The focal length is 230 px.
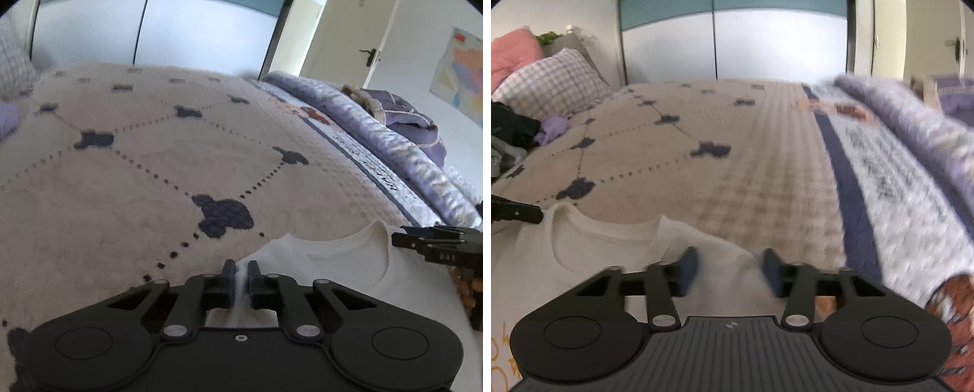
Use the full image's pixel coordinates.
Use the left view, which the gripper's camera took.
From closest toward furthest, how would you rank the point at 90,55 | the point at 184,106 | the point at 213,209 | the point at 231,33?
the point at 213,209
the point at 184,106
the point at 90,55
the point at 231,33

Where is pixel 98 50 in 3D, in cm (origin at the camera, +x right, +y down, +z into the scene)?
(-88.9, -99.0, 89.7)

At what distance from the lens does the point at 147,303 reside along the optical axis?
0.234 ft

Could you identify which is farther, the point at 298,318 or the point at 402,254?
the point at 402,254

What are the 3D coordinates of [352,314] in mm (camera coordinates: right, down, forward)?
(36, 34, 64)

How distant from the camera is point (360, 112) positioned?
25.34 inches

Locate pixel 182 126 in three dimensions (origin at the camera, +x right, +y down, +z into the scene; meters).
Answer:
(-0.102, -0.141, 0.348)

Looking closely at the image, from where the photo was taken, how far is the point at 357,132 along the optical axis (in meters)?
0.642

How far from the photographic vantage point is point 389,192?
1.305 feet

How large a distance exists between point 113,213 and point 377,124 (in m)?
0.746

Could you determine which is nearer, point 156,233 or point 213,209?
point 156,233

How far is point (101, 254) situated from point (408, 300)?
0.962ft

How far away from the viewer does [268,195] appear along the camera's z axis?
0.268m

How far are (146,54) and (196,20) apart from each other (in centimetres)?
37.7

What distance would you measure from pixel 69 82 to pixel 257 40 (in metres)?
1.263

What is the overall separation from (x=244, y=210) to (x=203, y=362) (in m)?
0.191

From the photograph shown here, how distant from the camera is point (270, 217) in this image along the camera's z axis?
0.781ft

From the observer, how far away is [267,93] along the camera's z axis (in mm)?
765

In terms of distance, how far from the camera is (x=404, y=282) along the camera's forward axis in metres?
0.198

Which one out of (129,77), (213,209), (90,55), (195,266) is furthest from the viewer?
(90,55)

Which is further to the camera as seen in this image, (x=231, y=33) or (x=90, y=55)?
(x=231, y=33)

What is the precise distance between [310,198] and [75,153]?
31.4 cm

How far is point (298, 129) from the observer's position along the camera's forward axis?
508mm
